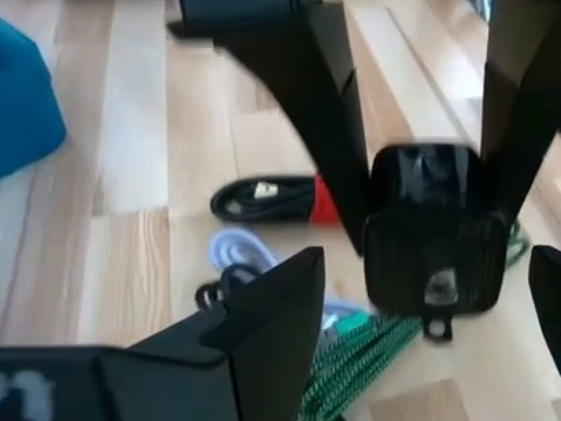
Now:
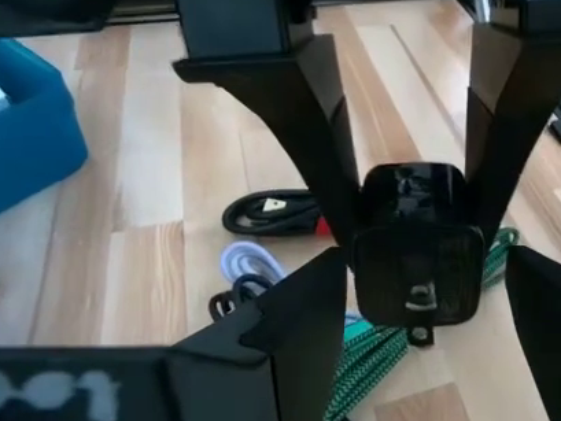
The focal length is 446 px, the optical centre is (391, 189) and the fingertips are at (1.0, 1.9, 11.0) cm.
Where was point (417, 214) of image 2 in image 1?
[434, 197]
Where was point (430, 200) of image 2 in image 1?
[446, 180]
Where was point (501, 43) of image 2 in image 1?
[528, 10]
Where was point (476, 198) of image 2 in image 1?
[492, 182]
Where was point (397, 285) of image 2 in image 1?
[413, 274]
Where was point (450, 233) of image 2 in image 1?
[471, 219]
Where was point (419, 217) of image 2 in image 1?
[436, 200]
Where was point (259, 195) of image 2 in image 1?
[250, 180]
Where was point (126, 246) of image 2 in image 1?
[107, 232]
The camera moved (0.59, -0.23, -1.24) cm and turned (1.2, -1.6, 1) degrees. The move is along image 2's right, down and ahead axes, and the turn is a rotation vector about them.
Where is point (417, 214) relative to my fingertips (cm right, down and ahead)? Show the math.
Same point in image 1: (434, 197)
Lens distortion: small
Corrected for the turn = (434, 197) rotated by (-1.2, 1.6, -1) degrees = (447, 206)
Disparity in x = 447 - 417 = 30 px
Pixels from centre = 447 - 391 = 56 px
Depth = (focal length * move right - pixels from centre * move ahead) / disparity = (446 * 0.59 - 56 * (-1.24)) / 30 = (263.14 - (-69.44)) / 30 = 332.58 / 30 = 11.1 cm
Right of the camera = (x - centre x) * depth / focal length = (417 - 391) * 11.1 / 446 = 0.6 cm
Down from the camera = (y - centre y) * depth / focal length = (214 - 189) * 11.1 / 446 = 0.6 cm
Offset = (right, down, depth) - fingertips = (0.6, 0.6, 11.1) - (1.0, 1.9, 11.0) = (-0.4, -1.3, 0.1) cm
Between the fingers? maybe
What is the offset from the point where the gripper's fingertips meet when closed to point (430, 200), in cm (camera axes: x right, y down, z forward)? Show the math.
Same point in image 1: (446, 180)
Lens distortion: small
Corrected for the turn = (446, 180) rotated by (-1.2, 1.6, -1) degrees = (459, 188)
Disparity in x = 459 - 430 = 29 px
Pixels from centre = 459 - 391 = 68 px
Depth = (focal length * move right - pixels from centre * move ahead) / disparity = (446 * 0.59 - 68 * (-1.24)) / 29 = (263.14 - (-84.32)) / 29 = 347.46 / 29 = 12.0 cm
Right of the camera = (x - centre x) * depth / focal length = (430 - 391) * 12.0 / 446 = 1.0 cm
Down from the camera = (y - centre y) * depth / focal length = (200 - 189) * 12.0 / 446 = 0.3 cm
Offset = (right, down, depth) - fingertips = (1.0, 0.3, 12.0) - (1.0, 1.9, 11.0) = (0.0, -1.6, 1.0) cm
Between the fingers? no
